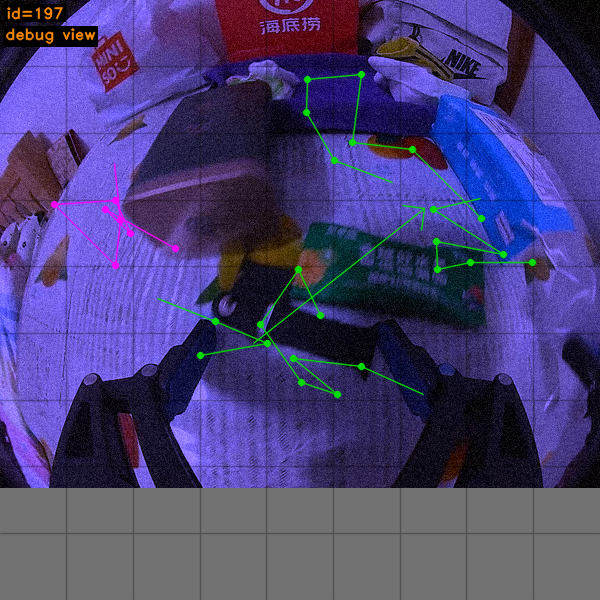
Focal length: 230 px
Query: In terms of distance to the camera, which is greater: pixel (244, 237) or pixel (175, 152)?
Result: Pixel (244, 237)
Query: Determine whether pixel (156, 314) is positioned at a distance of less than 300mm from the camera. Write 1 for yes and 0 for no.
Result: 1
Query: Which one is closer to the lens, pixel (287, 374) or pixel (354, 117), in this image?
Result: Pixel (287, 374)
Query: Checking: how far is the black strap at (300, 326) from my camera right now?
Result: 115mm
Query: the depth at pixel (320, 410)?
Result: 97mm
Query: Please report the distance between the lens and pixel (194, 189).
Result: 89mm
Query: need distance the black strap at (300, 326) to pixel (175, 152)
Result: 111mm
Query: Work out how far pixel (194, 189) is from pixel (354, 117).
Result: 157mm
